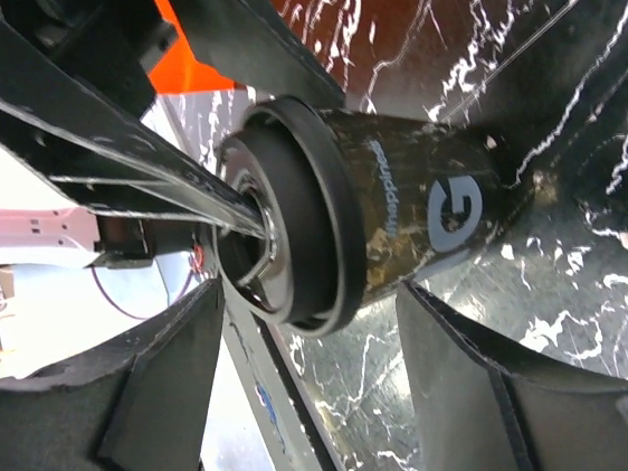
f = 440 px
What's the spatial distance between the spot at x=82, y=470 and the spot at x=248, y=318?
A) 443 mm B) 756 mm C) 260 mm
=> A) 443 mm
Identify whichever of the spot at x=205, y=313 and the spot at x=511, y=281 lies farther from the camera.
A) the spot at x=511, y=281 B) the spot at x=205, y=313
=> A) the spot at x=511, y=281
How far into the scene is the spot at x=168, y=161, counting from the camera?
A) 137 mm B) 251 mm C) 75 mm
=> A) 137 mm
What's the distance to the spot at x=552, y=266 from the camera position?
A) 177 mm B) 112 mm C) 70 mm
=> A) 177 mm
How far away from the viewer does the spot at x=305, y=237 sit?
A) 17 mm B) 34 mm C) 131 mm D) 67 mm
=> C) 131 mm
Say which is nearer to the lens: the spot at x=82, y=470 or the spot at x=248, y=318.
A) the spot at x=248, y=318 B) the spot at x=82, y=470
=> B) the spot at x=82, y=470
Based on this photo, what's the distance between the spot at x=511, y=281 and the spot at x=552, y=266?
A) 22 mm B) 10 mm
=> A) 22 mm
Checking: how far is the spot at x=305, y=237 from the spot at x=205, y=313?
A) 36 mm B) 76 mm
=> A) 36 mm
